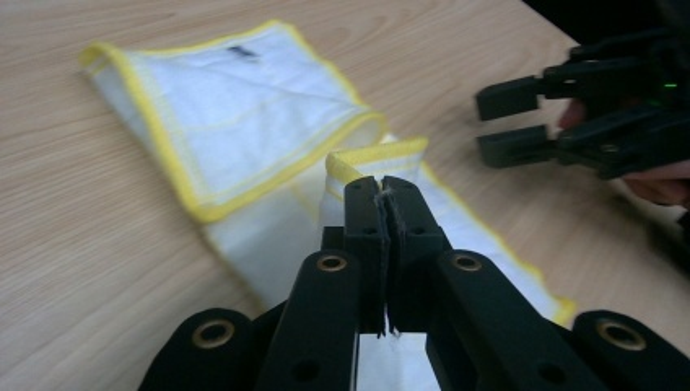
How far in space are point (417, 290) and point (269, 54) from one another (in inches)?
8.52

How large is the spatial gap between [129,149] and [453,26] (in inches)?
12.19

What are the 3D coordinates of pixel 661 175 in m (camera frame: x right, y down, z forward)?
(0.192, -0.013, 0.213)

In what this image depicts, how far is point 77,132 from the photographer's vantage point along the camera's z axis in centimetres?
18.0

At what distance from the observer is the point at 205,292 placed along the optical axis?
15.6 centimetres

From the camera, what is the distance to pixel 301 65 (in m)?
0.249

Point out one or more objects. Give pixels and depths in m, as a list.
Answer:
- bench (98, 269): 0.150 m
- white cloth (236, 129): 0.181 m

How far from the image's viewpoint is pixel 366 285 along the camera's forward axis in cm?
8.1

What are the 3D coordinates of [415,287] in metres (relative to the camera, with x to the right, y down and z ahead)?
(0.016, 0.021, 0.081)

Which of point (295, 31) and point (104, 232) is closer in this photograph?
point (104, 232)

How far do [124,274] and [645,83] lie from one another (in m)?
0.289

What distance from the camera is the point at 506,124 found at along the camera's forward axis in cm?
28.6

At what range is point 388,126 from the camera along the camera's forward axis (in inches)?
9.68

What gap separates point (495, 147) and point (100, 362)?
0.219 meters

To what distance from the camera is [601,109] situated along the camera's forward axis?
22.5cm

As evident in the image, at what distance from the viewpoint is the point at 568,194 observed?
26.2 cm

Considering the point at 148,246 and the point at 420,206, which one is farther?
the point at 148,246

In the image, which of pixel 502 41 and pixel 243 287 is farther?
pixel 502 41
